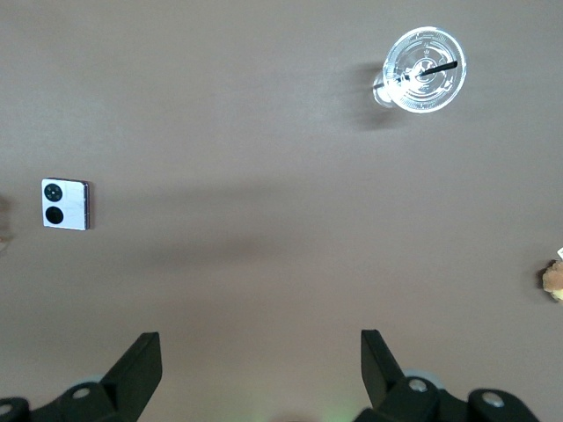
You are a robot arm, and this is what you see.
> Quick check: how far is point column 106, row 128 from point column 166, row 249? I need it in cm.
Approximately 22.7 cm.
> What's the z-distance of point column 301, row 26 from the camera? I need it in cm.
Approximately 52.2 cm.
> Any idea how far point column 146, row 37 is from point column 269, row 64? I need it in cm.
Approximately 19.9 cm.
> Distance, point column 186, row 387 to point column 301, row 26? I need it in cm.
Approximately 68.1 cm.
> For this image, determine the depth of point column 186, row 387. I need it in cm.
Approximately 66.3 cm.
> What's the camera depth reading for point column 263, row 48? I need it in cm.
Approximately 53.0 cm.
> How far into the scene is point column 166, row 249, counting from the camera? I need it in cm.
Approximately 60.5 cm.
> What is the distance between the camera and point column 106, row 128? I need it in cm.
Approximately 56.4 cm.
